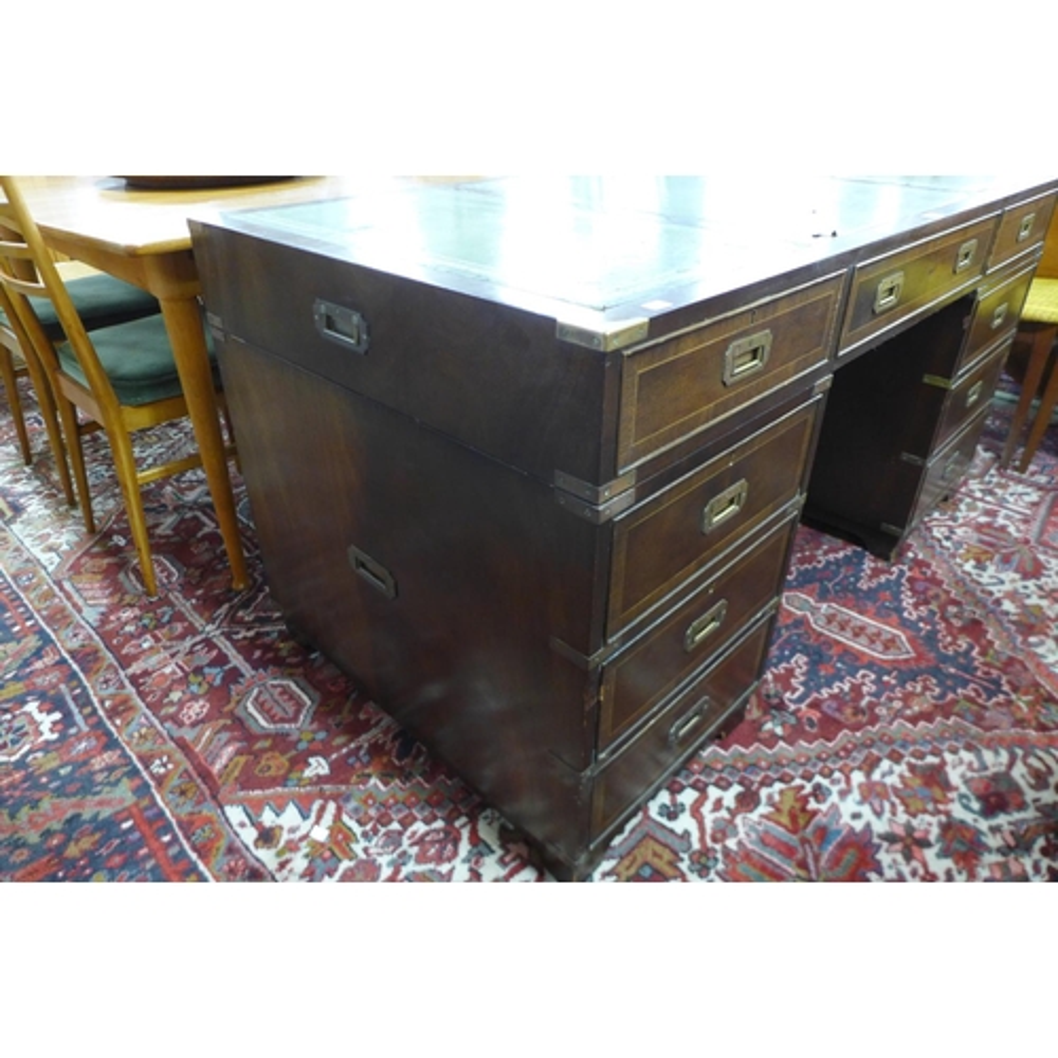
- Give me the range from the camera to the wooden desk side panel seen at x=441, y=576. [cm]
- 158.8 centimetres
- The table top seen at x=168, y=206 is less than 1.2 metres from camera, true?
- no
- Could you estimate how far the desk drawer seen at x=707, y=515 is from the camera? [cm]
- 150.4 centimetres
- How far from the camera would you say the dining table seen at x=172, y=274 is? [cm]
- 191.0 centimetres
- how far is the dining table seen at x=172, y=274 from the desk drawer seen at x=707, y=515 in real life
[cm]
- 110.4 centimetres
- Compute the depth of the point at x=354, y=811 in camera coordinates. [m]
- 1.823 metres
